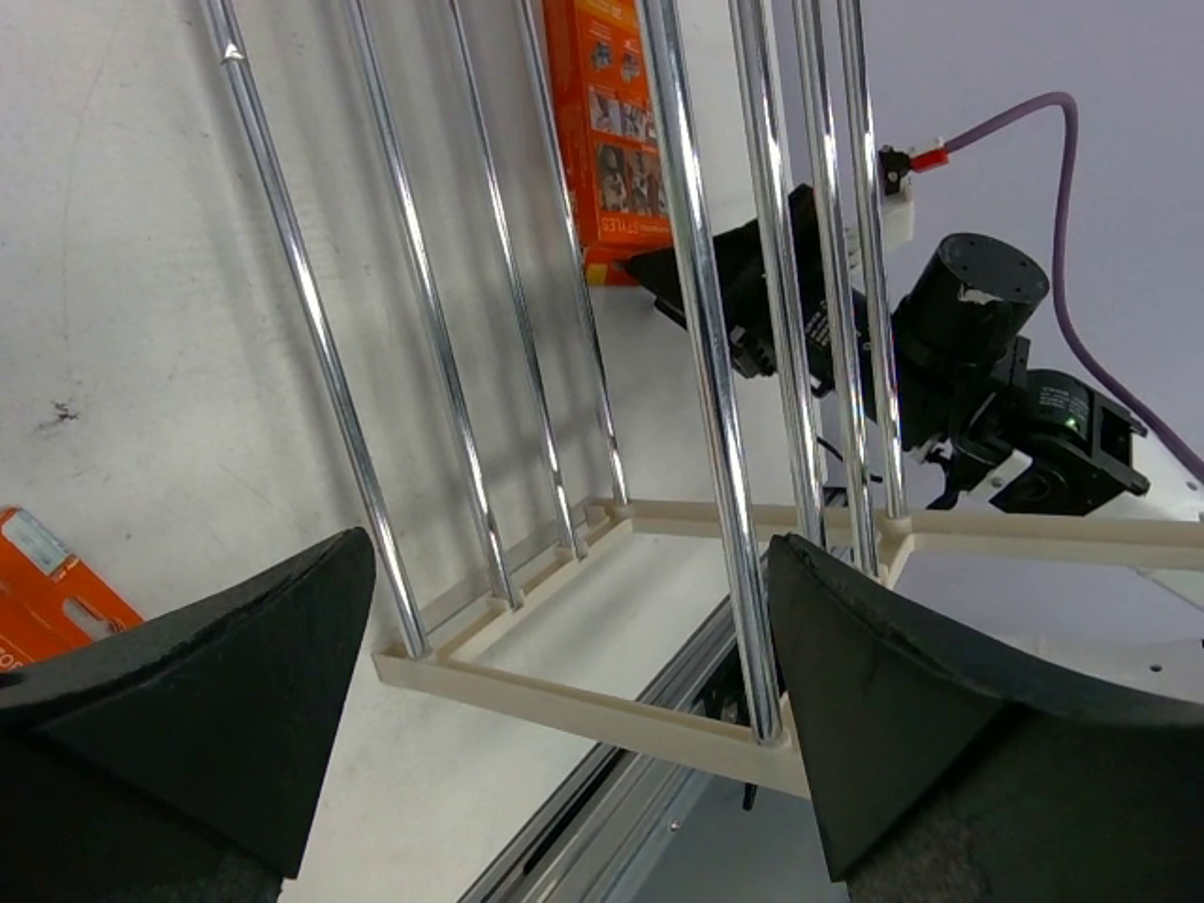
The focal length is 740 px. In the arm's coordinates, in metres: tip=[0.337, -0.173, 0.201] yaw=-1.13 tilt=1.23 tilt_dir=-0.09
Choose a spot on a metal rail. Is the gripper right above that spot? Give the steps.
Metal rail: pixel (232, 51)
Where the gripper would land: (153, 525)
Offset right in the picture ≈ 0.007 m
Offset up in the picture ≈ 0.167 m
Picture right, in the arm's axes = (cos(yaw), sin(yaw)) = (cos(-1.13), sin(-1.13)) = (0.427, -0.904)
Picture up, in the arm's axes = (-sin(yaw), cos(yaw)) = (0.904, 0.427)
Move = offset right × picture right + offset up × picture up = 0.007 × (0.427, -0.904) + 0.167 × (0.904, 0.427) = (0.154, 0.065) m
Target = tip + move = (0.337, -0.173) + (0.154, 0.065) = (0.491, -0.108) m
Distance to move = √(0.154² + 0.065²) = 0.167 m
Lined up (within 0.02 m)? 0.167 ≥ 0.02, so no
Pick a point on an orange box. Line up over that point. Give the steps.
Orange box: pixel (595, 51)
Where the gripper would land: (153, 525)
Offset right in the picture ≈ 0.219 m
Offset up in the picture ≈ 0.277 m
Picture right, in the arm's axes = (cos(yaw), sin(yaw)) = (cos(-1.13), sin(-1.13)) = (0.427, -0.904)
Picture up, in the arm's axes = (-sin(yaw), cos(yaw)) = (0.904, 0.427)
Move = offset right × picture right + offset up × picture up = 0.219 × (0.427, -0.904) + 0.277 × (0.904, 0.427) = (0.344, -0.080) m
Target = tip + move = (0.337, -0.173) + (0.344, -0.080) = (0.681, -0.253) m
Distance to move = √(0.344² + (-0.080)²) = 0.353 m
Lined up to begin with (within 0.02 m)? 0.353 ≥ 0.02, so no
